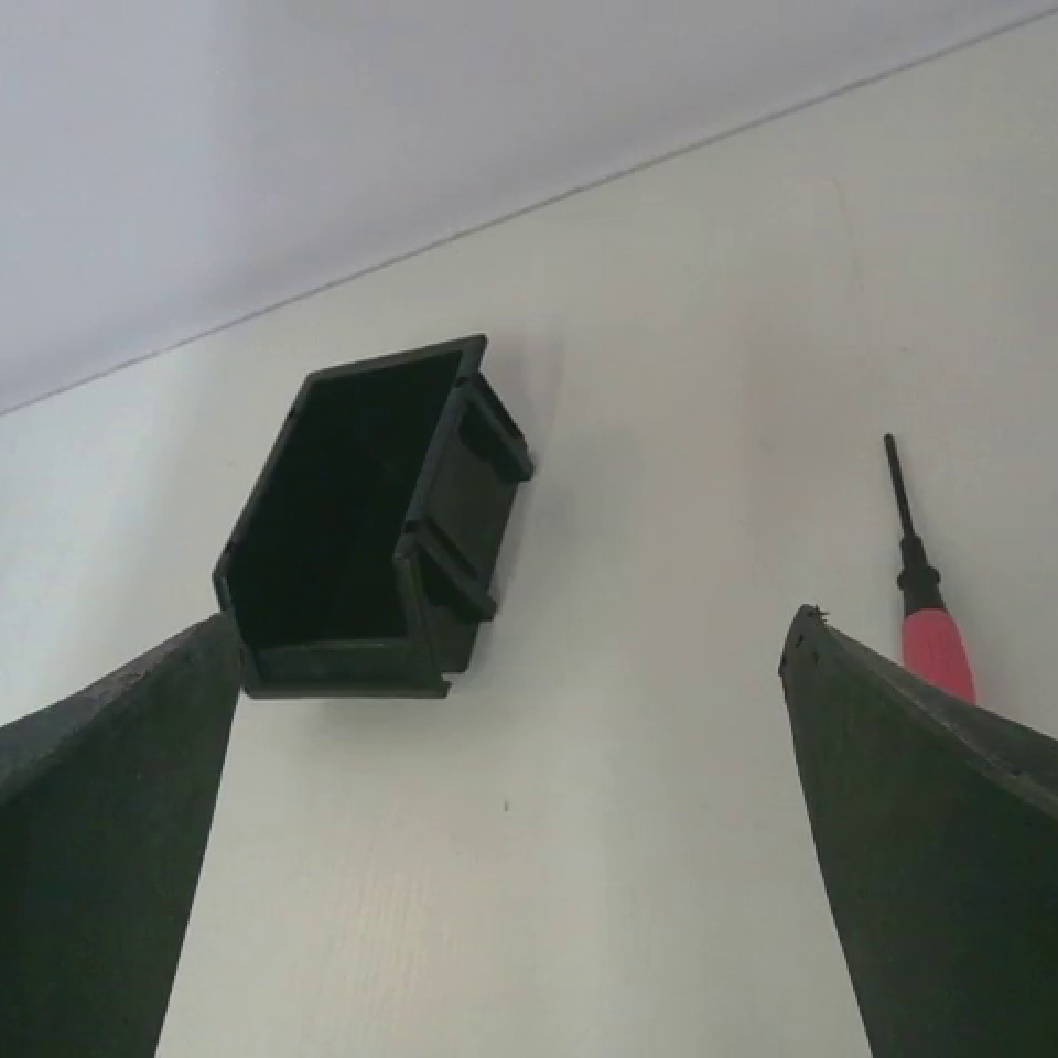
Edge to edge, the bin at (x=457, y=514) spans 13.4 centimeters.
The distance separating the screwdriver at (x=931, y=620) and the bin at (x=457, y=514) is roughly 21.1 centimeters.
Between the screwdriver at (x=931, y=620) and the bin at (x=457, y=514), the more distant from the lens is the bin.
